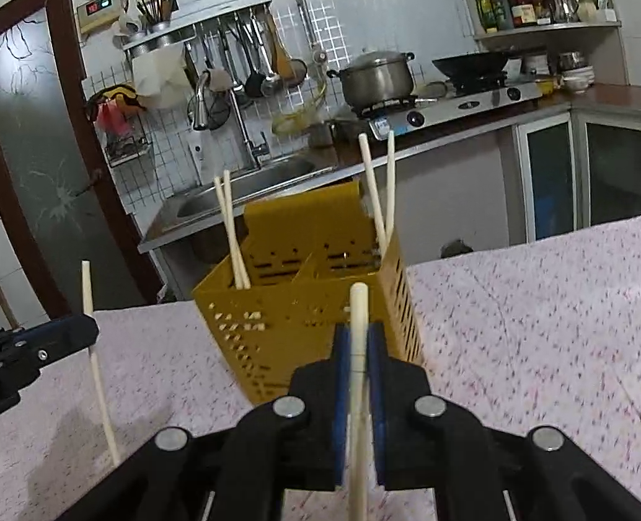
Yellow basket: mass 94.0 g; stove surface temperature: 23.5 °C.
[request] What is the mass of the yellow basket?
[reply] 94.0 g
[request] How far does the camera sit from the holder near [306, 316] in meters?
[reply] Around 0.255 m.
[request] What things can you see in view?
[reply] Yellow basket, pale sticks, black gripper, sink, faucet, stove, pot, wok, hanging utensils, cabinets
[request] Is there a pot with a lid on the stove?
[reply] Yes, there is.
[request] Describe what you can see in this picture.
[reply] Your black gripper holds a pale stick in front of a mustard-yellow basket with more sticks in it, on a speckled tabletop in a kitchen with a sink and stove behind.
